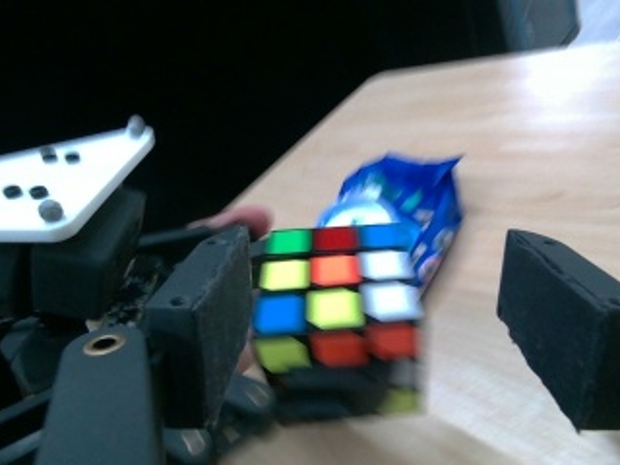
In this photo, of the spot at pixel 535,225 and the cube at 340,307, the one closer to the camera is the cube at 340,307.
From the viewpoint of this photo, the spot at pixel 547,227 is 27.6 cm away.
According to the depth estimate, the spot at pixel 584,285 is 6.6 cm from the camera.
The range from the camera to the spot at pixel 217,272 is 7.2 cm.
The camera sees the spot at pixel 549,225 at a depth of 27.6 cm.
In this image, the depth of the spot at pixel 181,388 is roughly 6.7 cm.
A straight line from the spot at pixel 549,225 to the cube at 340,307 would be 21.3 cm long.
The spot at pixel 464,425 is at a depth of 20.9 cm.
